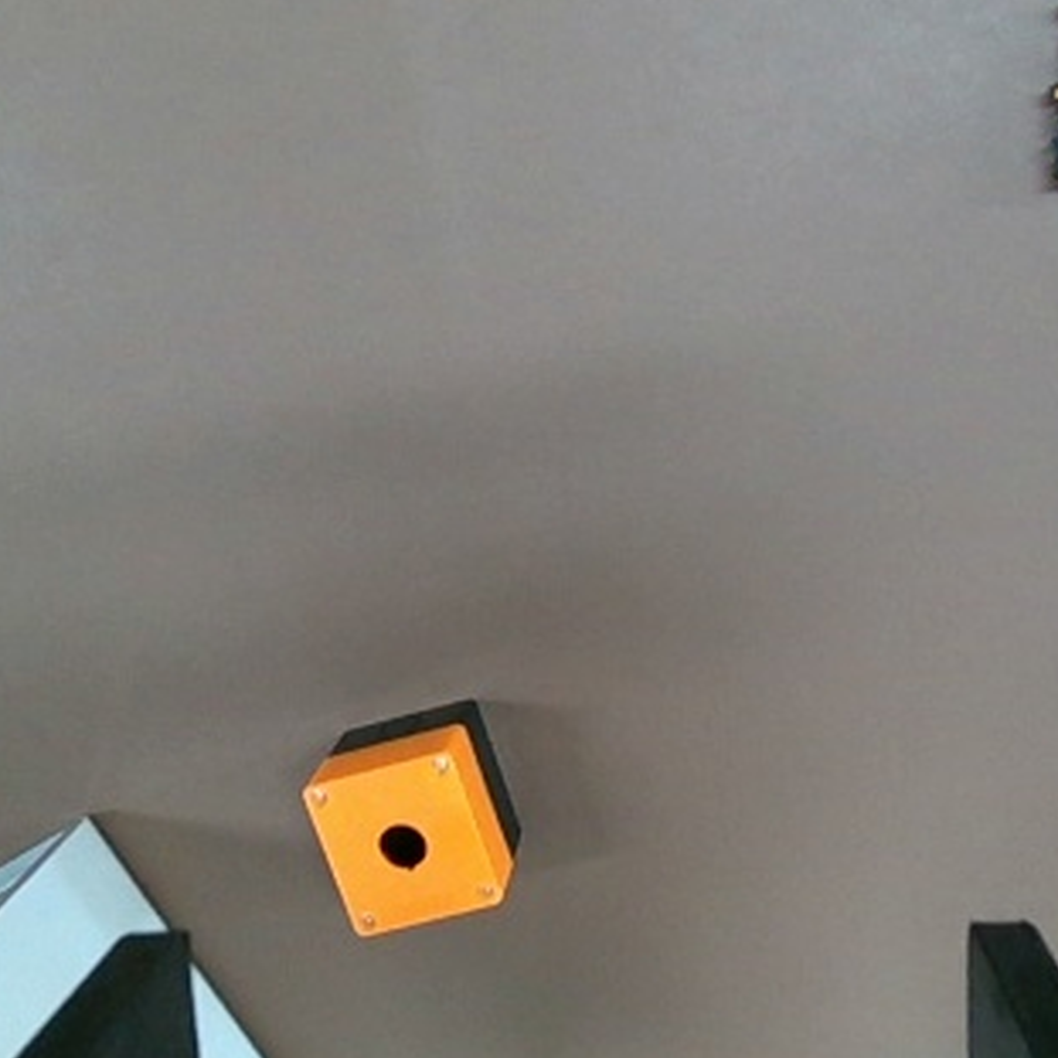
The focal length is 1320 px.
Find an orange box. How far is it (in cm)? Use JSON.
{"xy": [413, 821], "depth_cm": 59.1}
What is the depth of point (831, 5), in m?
0.566
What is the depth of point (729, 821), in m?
0.653
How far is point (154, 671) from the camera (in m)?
0.649
